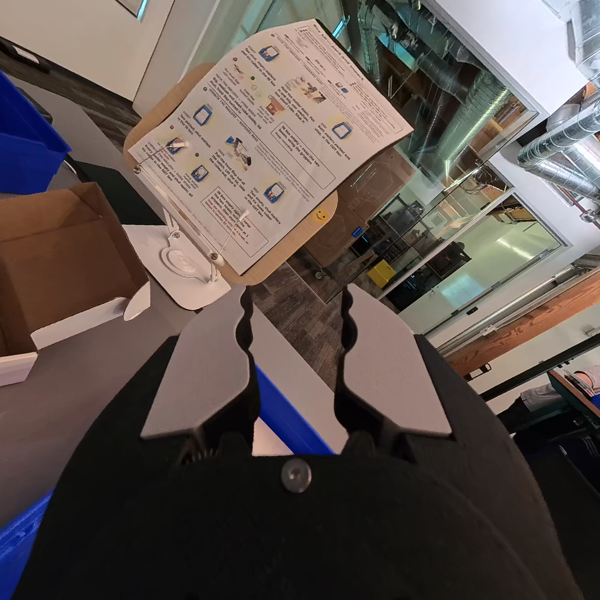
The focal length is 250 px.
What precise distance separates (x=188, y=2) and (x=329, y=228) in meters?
2.52

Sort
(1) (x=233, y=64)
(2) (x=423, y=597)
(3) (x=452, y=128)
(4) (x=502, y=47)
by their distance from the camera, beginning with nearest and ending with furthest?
(2) (x=423, y=597)
(1) (x=233, y=64)
(4) (x=502, y=47)
(3) (x=452, y=128)

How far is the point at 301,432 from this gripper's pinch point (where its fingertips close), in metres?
0.30

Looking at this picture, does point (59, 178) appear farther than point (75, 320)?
Yes

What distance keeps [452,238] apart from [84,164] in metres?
3.93

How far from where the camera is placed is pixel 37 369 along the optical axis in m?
0.28

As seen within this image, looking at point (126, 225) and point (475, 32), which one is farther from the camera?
point (475, 32)

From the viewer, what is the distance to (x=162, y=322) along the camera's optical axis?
16.76 inches

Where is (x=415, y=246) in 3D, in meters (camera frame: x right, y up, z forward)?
(2.222, 1.029, 4.832)

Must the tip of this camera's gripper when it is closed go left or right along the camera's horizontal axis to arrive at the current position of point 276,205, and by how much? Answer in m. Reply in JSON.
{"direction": "left", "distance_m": 0.037}

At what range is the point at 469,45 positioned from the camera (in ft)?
6.53

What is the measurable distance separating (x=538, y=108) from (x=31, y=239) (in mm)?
3041

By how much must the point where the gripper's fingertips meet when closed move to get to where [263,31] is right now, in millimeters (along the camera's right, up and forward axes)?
(-60, 445, 278)

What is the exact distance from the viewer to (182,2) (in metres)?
2.42

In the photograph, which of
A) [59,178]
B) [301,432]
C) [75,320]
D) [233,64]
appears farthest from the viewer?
[59,178]

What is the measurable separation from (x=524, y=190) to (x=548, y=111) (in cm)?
140.6

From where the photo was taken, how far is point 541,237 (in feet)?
10.92

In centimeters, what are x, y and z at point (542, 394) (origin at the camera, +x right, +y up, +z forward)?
(184.2, -71.7, 190.9)

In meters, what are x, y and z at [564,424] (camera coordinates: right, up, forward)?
(2.055, -0.969, 1.953)

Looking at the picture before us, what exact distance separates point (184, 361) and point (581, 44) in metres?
3.03

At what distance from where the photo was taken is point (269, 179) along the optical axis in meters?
0.41

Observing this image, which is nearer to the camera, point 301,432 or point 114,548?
point 114,548

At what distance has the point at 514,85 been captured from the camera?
192.9cm

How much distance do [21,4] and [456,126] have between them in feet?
16.72

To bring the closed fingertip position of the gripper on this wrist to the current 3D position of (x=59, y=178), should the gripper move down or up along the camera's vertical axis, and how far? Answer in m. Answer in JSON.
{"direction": "up", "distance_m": 0.221}

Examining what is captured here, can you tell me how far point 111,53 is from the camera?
2.42m

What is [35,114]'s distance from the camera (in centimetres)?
39.1
